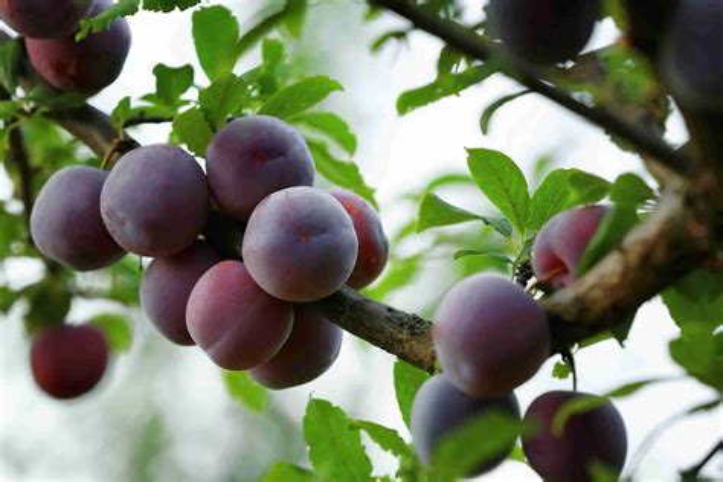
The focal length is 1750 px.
(1) How far does pixel [482, 383] sit from the dark red plum at [490, 336] in mm? Answer in JSON.
Solution: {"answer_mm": 19}
(2) Between the green leaf at [443, 87] and the cluster of plums at [196, 272], how far is it in mm? Answer in JSON.
Solution: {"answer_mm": 185}
(3) Estimate how far from the lens the cluster of plums at [196, 272] is. I need it in mm. Answer in JSON.
Solution: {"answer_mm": 851}
